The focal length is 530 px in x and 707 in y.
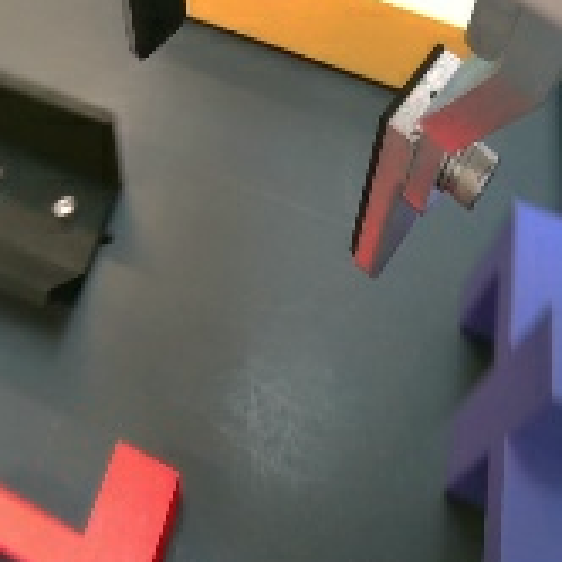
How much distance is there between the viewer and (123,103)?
13.67 inches

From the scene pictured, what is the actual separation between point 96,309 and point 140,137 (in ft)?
0.320

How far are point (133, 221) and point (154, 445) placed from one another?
104mm

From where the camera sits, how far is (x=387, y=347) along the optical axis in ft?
1.007

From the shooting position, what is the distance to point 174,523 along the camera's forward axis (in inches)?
10.04

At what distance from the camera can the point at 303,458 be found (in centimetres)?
27.7

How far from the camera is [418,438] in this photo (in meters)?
0.289

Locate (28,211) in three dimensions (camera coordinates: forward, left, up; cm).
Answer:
(30.1, 15.1, 3.1)

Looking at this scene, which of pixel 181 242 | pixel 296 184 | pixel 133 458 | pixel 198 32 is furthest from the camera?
pixel 198 32

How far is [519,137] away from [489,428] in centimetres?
20.1

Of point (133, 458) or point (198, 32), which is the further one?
point (198, 32)

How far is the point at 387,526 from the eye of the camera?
0.888ft

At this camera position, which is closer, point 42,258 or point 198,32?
point 42,258

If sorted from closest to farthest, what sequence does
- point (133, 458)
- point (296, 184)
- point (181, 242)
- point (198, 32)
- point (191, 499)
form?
1. point (133, 458)
2. point (191, 499)
3. point (181, 242)
4. point (296, 184)
5. point (198, 32)

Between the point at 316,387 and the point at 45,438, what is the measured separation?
0.466 feet

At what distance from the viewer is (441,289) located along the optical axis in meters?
0.326

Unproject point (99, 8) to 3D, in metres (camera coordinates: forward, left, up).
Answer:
(0.378, 0.137, 0.155)

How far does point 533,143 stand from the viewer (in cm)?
38.0

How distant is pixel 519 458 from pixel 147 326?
7.26 inches

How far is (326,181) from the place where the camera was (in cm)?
34.5

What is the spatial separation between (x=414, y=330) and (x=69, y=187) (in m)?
0.215

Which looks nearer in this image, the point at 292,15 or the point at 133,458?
the point at 133,458

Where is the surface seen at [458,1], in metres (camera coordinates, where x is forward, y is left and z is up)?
(0.343, -0.114, 0.135)
